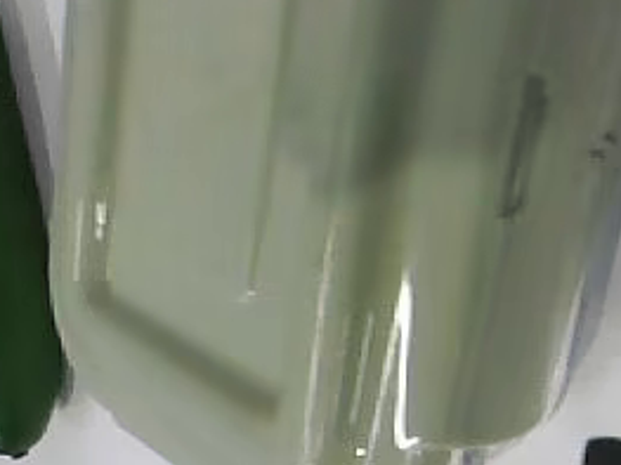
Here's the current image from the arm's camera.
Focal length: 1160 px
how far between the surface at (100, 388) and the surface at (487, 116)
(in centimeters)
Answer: Roughly 10.0 cm in a straight line.
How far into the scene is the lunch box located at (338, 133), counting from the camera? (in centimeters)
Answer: Somewhere near 15.7 cm.
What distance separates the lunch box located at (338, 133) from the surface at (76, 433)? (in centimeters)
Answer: Just about 21.0 cm.
